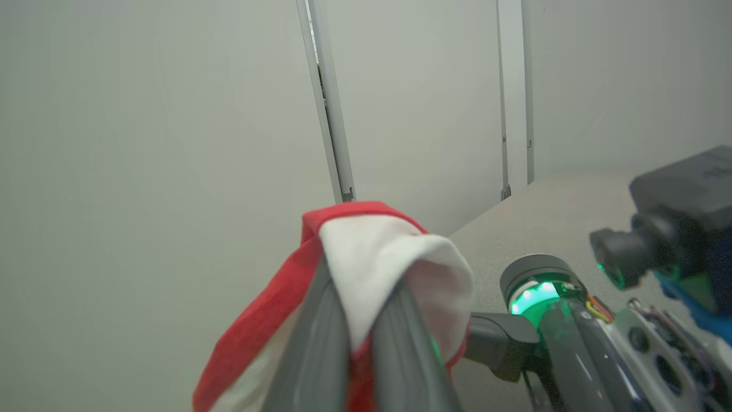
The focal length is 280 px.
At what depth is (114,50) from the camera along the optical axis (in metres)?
0.445

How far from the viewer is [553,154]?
1.149m

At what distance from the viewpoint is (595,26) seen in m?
0.893

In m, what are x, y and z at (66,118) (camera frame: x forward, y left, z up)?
(0.416, 0.469, 0.123)

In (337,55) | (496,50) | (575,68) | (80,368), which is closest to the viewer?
(80,368)

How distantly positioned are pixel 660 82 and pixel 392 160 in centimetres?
87.7

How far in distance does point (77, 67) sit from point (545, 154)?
1.428 meters

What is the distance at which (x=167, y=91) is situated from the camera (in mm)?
503

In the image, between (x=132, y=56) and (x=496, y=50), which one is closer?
(x=132, y=56)

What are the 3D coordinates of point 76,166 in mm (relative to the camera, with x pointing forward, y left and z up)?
(431, 465, 49)

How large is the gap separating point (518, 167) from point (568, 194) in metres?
0.441

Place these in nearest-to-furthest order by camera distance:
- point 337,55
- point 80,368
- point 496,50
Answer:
point 80,368 < point 337,55 < point 496,50

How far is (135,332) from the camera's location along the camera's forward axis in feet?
1.657

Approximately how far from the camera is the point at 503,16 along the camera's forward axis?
111.7cm

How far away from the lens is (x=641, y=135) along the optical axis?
0.915 metres

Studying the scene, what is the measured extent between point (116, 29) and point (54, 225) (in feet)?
1.095

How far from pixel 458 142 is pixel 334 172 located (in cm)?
64.9

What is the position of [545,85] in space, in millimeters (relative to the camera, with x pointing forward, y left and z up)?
(1086, -707, 438)

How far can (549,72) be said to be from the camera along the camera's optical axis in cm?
105.9

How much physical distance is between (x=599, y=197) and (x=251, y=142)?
95.9 centimetres

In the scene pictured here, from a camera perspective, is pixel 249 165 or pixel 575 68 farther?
pixel 575 68

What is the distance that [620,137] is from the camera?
962 millimetres

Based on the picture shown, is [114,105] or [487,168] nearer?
[114,105]
